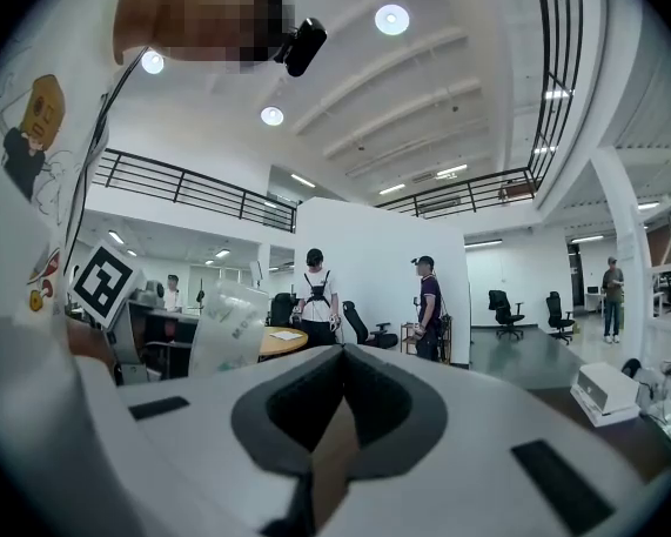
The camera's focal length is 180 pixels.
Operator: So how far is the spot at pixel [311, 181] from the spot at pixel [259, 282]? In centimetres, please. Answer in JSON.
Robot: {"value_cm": 397.2}
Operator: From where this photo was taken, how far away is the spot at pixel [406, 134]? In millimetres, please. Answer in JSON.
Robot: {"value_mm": 4745}
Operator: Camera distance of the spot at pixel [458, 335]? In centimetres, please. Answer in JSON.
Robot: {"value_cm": 216.9}
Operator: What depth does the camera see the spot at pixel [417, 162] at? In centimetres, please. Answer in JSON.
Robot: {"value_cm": 587.5}
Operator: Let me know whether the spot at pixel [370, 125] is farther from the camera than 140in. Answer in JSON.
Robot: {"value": true}
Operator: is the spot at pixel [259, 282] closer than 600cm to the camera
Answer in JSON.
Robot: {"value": true}
